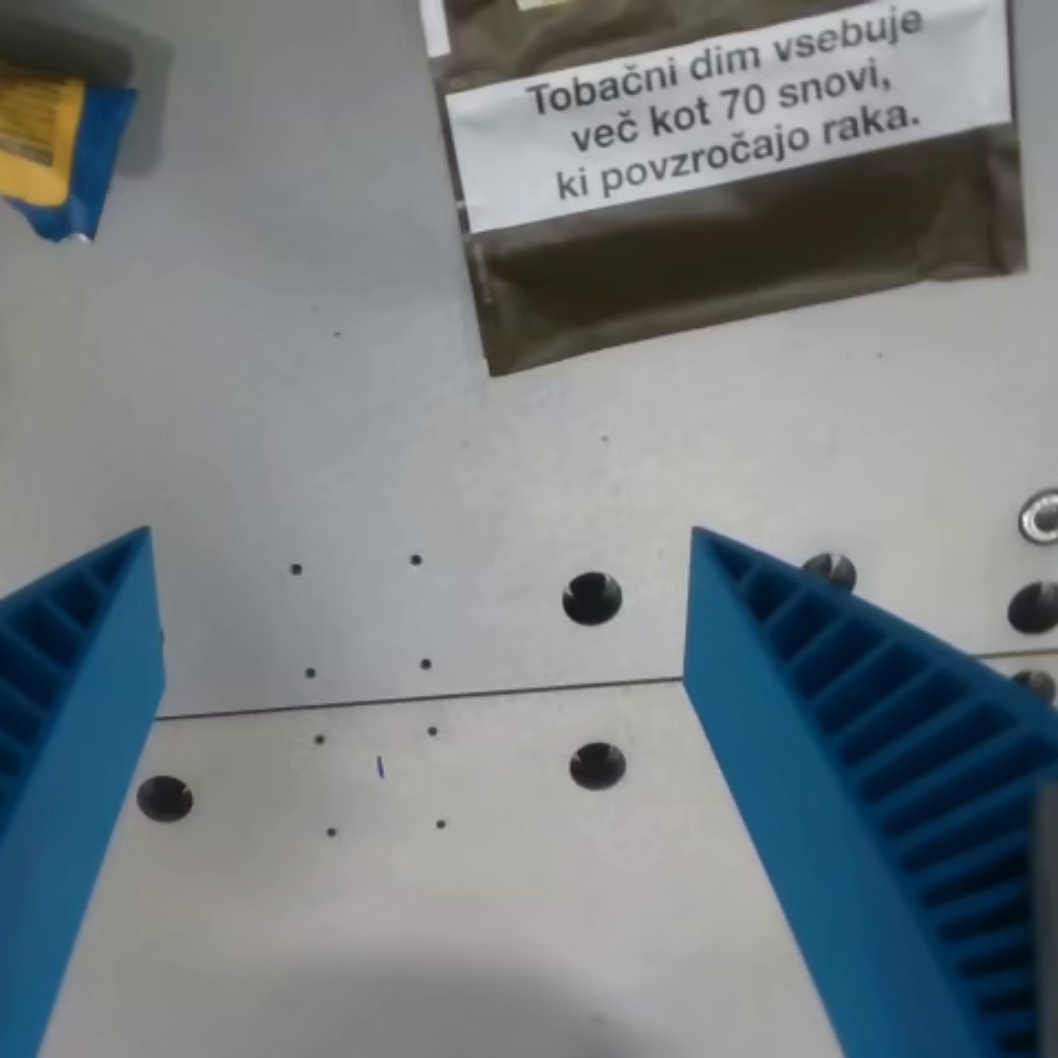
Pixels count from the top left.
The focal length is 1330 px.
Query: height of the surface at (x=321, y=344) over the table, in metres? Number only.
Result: 0.00
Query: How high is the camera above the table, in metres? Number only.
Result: 0.35
